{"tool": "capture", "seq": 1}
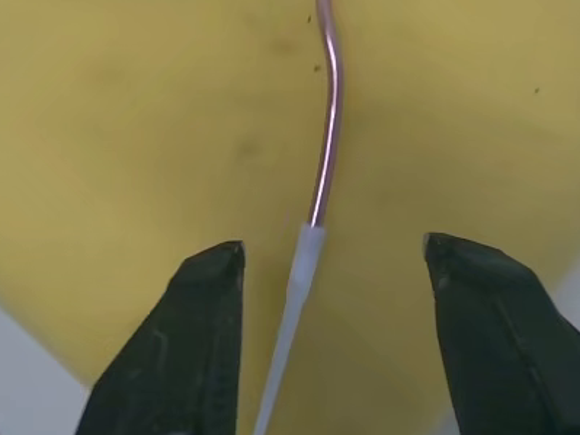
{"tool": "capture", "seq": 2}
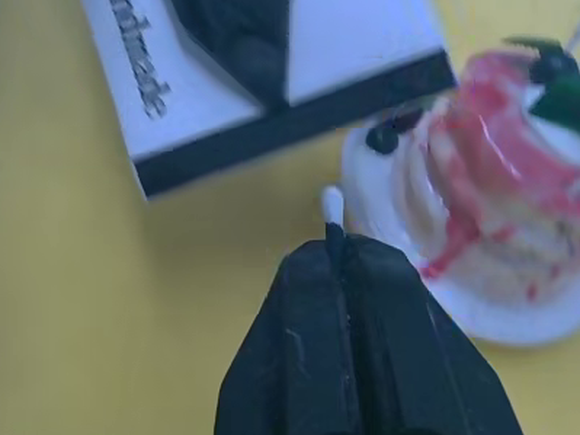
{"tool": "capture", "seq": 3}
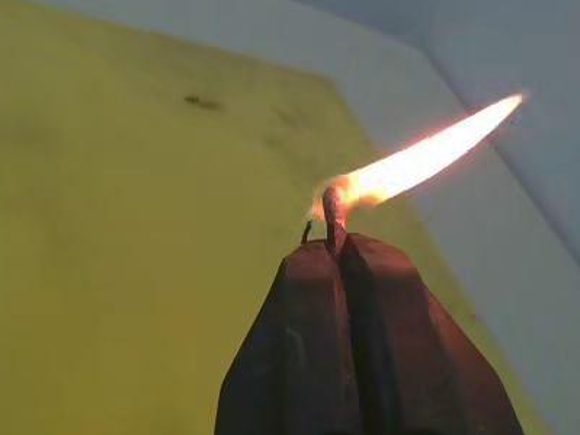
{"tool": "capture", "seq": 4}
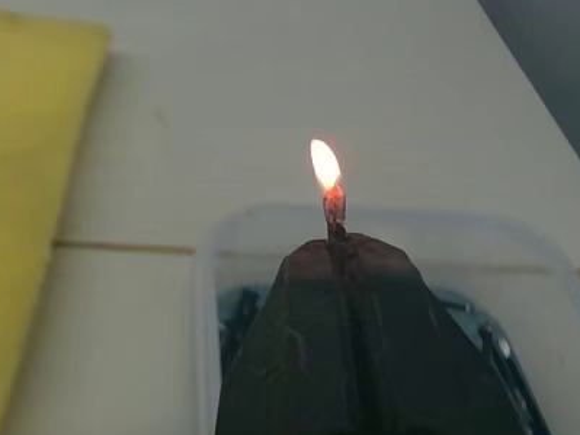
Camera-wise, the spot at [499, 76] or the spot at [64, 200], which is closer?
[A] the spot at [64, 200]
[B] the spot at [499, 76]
A
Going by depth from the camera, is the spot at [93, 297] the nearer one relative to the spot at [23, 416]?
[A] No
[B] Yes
A
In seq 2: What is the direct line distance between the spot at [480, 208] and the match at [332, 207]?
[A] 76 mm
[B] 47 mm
A
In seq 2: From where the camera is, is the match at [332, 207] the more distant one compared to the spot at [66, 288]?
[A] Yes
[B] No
B
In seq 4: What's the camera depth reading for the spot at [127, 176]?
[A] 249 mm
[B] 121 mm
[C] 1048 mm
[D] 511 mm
A
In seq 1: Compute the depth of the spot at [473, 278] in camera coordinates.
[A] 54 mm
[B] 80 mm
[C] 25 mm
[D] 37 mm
B
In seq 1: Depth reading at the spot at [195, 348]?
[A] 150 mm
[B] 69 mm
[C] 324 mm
B
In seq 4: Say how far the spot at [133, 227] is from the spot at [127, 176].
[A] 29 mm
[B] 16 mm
A
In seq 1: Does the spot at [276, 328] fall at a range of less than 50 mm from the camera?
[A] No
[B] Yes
A
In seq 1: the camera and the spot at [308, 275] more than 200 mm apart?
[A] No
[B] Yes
A
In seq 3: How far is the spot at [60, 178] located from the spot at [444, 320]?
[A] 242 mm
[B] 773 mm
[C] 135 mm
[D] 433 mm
A
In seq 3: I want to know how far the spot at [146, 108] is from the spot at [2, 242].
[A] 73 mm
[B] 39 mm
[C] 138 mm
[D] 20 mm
C
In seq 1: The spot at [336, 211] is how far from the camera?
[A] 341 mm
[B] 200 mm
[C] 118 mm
C
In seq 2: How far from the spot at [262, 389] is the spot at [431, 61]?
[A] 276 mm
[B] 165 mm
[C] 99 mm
C
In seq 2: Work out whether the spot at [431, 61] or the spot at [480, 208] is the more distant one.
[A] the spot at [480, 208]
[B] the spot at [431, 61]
A
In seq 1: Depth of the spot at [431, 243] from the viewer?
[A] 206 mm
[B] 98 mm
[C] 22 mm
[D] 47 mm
B
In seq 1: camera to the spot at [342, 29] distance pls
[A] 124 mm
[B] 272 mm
A
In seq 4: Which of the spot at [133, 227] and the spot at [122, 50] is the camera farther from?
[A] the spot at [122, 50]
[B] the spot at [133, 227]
A
